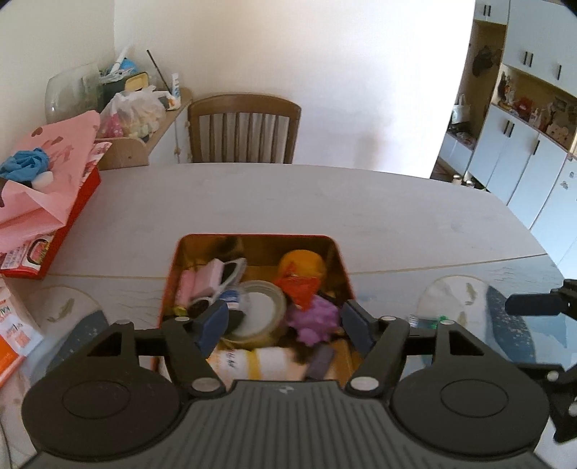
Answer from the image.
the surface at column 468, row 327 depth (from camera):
12 inches
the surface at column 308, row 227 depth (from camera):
17 inches
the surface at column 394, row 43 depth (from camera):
35 inches
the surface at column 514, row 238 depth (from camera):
19 inches
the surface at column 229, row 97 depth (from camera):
38 inches
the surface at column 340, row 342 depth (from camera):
11 inches
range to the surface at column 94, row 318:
10 inches
